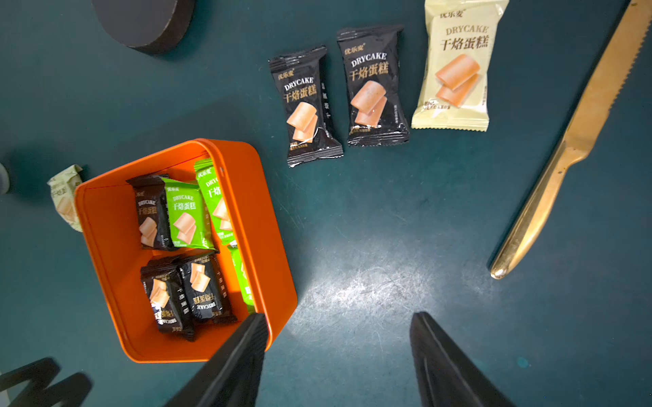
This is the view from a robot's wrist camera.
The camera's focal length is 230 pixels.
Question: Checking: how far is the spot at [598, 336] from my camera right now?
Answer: approx. 18.0 centimetres

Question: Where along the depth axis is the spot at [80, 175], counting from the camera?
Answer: approx. 31.6 centimetres

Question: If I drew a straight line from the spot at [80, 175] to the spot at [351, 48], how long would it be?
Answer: approx. 39.4 centimetres

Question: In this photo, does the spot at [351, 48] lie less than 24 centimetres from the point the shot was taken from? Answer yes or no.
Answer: yes

